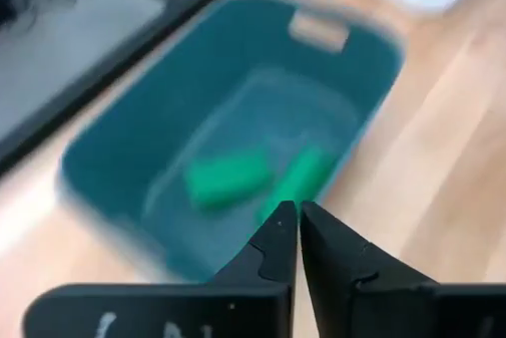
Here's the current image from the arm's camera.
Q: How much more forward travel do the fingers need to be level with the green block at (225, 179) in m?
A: 0.120
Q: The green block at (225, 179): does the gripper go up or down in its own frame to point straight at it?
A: down
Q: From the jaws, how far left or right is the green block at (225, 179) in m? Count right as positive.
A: -0.039
